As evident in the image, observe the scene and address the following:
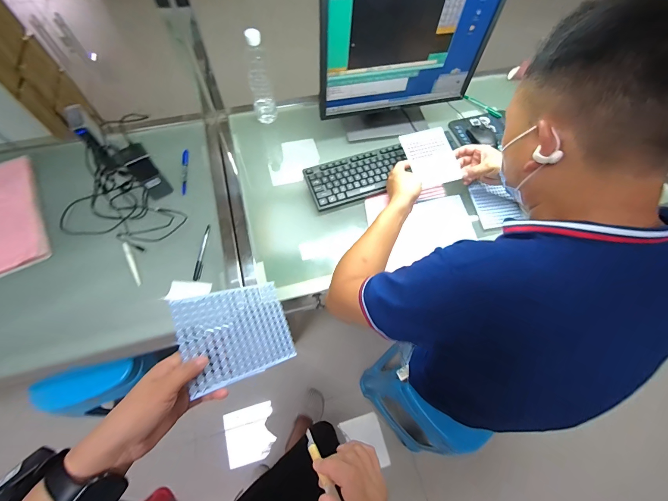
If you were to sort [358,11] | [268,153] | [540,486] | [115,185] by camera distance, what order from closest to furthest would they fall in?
1. [358,11]
2. [115,185]
3. [268,153]
4. [540,486]

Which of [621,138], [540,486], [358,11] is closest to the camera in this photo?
[621,138]

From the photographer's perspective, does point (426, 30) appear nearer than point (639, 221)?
No

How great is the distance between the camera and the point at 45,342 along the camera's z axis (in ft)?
2.006

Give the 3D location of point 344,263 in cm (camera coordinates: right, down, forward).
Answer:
(2.1, 2.7, 62.2)

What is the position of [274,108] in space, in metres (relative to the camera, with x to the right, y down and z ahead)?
(-0.168, -0.398, 0.841)

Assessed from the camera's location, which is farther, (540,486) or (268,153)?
(540,486)

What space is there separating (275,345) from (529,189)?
0.416 m

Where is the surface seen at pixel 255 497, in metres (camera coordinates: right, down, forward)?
(-0.192, 0.609, 0.738)

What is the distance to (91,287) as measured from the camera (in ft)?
2.130

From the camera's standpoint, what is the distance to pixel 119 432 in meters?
0.286

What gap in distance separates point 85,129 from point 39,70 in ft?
3.273

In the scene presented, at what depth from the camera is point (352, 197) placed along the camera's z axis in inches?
29.22

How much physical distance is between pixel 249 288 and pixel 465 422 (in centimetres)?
59.5

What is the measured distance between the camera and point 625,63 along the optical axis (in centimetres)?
29.7

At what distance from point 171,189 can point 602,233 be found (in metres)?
0.812

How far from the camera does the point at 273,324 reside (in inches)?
17.48

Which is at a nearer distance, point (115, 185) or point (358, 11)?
point (358, 11)

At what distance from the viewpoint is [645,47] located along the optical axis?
0.942 feet

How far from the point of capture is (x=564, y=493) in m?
1.390

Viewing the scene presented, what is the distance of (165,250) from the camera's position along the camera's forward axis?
0.673 metres

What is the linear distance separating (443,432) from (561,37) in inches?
36.74

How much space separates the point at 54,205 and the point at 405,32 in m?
0.859
